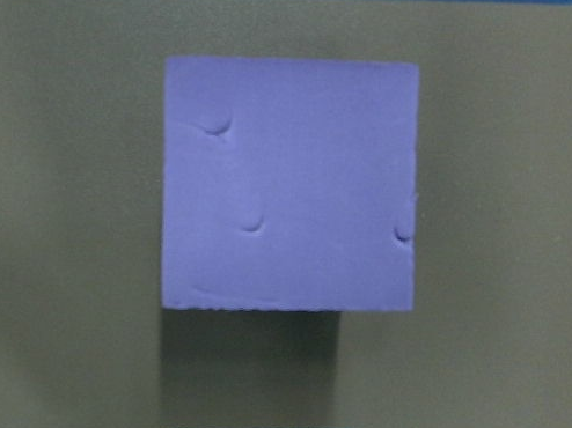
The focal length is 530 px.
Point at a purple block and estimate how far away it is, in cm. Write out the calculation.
Pixel: (291, 152)
Endpoints: (164, 182), (414, 187)
Apparent size = √((414 - 164)² + (187 - 182)²) = 250 px
Physical size ≈ 6.0 cm
Depth = focal length × physical size / apparent size = 530 × 6.0 / 250 = 12.7 cm
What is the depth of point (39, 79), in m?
0.182
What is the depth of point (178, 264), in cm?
12.8
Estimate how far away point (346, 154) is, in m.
0.128
